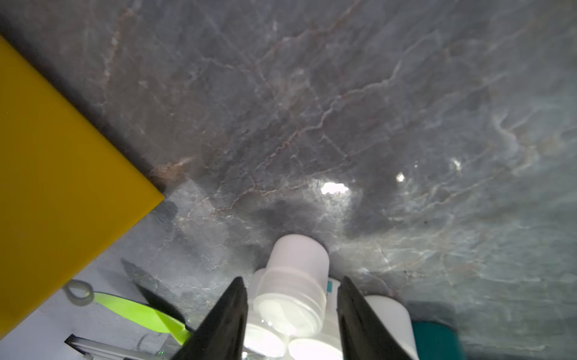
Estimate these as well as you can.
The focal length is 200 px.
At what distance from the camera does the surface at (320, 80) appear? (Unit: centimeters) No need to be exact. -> 7 centimeters
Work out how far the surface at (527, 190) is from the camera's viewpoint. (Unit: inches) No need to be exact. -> 3 inches
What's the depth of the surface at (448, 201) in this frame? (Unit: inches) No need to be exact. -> 3 inches
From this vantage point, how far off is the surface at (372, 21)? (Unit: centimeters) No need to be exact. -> 6 centimeters
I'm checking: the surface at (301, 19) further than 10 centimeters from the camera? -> no
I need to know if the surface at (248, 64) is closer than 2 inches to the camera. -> no
